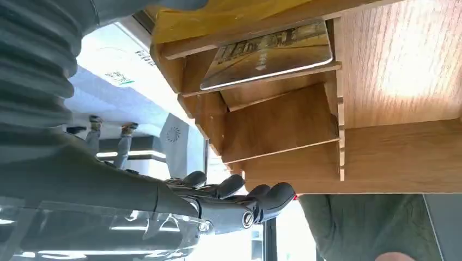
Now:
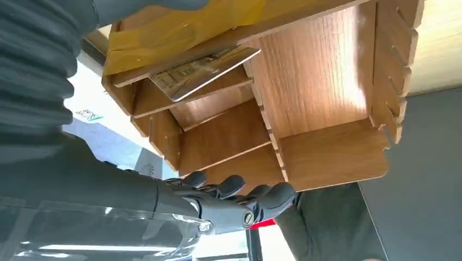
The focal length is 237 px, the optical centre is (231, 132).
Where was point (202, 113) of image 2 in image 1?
[254, 93]
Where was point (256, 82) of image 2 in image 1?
[343, 68]
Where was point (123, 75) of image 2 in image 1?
[175, 46]
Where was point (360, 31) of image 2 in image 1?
out of view
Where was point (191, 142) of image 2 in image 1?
[238, 126]
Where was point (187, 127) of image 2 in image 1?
[234, 107]
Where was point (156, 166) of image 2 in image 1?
[183, 130]
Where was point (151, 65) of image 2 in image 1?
[210, 36]
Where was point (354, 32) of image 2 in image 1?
out of view
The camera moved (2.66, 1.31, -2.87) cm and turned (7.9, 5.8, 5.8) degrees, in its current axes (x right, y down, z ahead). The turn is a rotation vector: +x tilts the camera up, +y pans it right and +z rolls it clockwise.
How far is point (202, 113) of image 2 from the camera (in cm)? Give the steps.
Same point in image 1: (254, 93)
Lens distortion: small
With the camera's turn undone = (254, 93) rotated by (-7.9, -5.8, -5.8) degrees = (227, 125)
Disparity in x = 227 - 202 = 25 px
Pixels from centre = 227 - 231 = -4 px
Depth = (focal length * move right - pixels from centre * move ahead) / disparity = (237 * 2.66 - (-4) * (-2.87)) / 25 = (630.42 - 11.48) / 25 = 618.94 / 25 = 24.8 cm
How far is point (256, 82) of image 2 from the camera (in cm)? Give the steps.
Same point in image 1: (343, 68)
Lens distortion: small
With the camera's turn undone = (343, 68) rotated by (-7.9, -5.8, -5.8) degrees = (307, 95)
Disparity in x = 307 - 256 = 51 px
Pixels from centre = 307 - 231 = 76 px
Depth = (focal length * move right - pixels from centre * move ahead) / disparity = (237 * 2.66 - 76 * (-2.87)) / 51 = (630.42 - (-218.12)) / 51 = 848.54 / 51 = 16.6 cm
